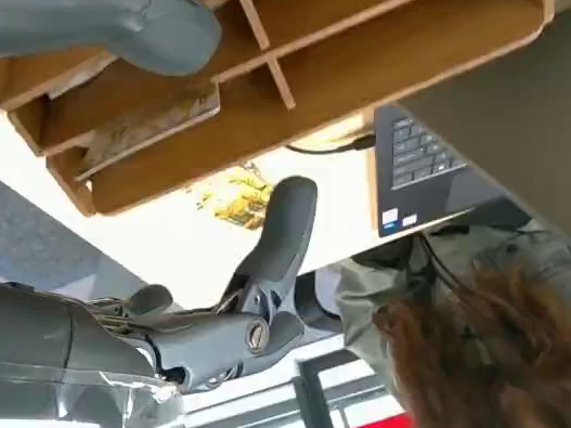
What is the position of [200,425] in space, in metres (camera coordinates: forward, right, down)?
(3.779, -0.696, 1.724)

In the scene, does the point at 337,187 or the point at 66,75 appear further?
the point at 337,187

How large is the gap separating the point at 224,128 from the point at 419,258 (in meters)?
0.693

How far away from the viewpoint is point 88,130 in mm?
180

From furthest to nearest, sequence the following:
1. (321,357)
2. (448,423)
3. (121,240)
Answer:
(321,357), (448,423), (121,240)

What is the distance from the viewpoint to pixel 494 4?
19.6cm

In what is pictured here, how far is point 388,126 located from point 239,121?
0.233m

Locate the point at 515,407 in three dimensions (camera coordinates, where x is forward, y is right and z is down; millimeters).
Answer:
(689, 308, 264)

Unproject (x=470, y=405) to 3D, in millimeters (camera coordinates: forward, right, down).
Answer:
(701, 255, 269)

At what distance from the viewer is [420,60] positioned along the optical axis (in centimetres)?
19.3

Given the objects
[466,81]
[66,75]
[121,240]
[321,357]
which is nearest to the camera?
[66,75]

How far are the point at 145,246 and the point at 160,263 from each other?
4.2 cm

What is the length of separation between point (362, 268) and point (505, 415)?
284mm

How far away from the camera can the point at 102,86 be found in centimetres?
19.0

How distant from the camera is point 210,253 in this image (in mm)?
523

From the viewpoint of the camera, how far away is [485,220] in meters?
0.780

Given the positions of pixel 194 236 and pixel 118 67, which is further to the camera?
pixel 194 236

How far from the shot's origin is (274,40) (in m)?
0.179

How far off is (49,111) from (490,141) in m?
0.208

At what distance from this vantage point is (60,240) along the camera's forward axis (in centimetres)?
166.1

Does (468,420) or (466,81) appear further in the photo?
(468,420)

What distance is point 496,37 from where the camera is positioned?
0.188m

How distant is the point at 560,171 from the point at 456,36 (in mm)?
71
